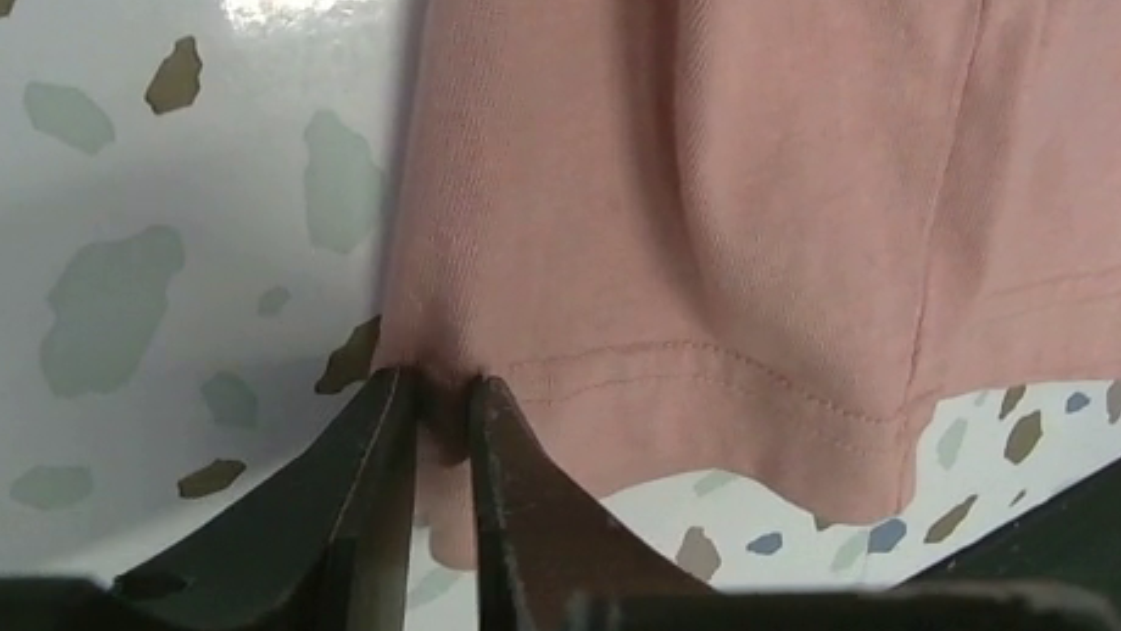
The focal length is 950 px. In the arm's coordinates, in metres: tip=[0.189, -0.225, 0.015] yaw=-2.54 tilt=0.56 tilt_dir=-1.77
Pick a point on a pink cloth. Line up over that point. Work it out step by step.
Pink cloth: at (837, 66)
Going straight down, the gripper lands at: (436, 383)
Error right in the image ~ 0.066 m
Error up in the image ~ 0.046 m
Image right, in the arm's axes = (cos(yaw), sin(yaw)) = (cos(-2.54), sin(-2.54)) = (-0.824, -0.566)
Image up, in the arm's axes = (-sin(yaw), cos(yaw)) = (0.566, -0.824)
Move = error right * image right + error up * image up = 0.066 * (-0.824, -0.566) + 0.046 * (0.566, -0.824) = (-0.028, -0.075) m
Goal = tip + move = (0.189, -0.225) + (-0.028, -0.075) = (0.161, -0.300) m
Distance to move = sqrt((-0.028)**2 + (-0.075)**2) = 0.080 m
Lined up already (within 0.02 m)? 0.080 >= 0.02, so no
